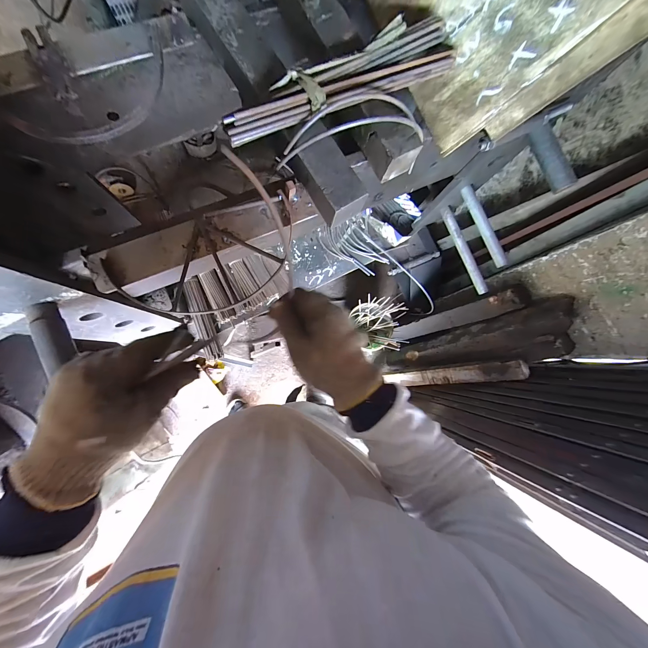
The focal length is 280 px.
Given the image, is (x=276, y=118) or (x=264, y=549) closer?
(x=264, y=549)

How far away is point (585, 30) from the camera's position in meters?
0.303

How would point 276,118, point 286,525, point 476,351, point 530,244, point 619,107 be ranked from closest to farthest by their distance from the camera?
1. point 286,525
2. point 276,118
3. point 619,107
4. point 530,244
5. point 476,351

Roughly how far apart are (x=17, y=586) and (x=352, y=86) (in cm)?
55.1

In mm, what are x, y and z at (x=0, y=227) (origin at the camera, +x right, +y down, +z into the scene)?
(-484, -144, 421)

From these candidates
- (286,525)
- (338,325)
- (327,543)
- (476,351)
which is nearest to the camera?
(327,543)

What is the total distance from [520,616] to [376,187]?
21.40 inches

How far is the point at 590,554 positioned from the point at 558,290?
0.571 metres

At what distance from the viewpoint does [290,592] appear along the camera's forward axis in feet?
0.560

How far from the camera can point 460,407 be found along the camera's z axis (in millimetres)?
873

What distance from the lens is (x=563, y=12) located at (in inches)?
12.17

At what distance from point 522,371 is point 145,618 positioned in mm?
922

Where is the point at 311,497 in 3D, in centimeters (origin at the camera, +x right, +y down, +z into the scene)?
(-1.1, 14.8, 23.9)

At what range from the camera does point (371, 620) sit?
5.90 inches

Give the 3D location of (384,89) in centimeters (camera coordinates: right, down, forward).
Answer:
(7.5, -28.9, 34.6)

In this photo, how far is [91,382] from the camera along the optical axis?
21.2 cm

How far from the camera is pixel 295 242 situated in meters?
0.926

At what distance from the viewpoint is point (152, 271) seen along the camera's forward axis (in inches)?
13.26

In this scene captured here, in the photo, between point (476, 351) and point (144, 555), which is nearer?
point (144, 555)

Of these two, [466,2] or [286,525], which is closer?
[286,525]

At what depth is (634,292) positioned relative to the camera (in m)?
0.580

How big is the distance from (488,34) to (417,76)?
0.324 ft

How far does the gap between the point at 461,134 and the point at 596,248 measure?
1.509 feet
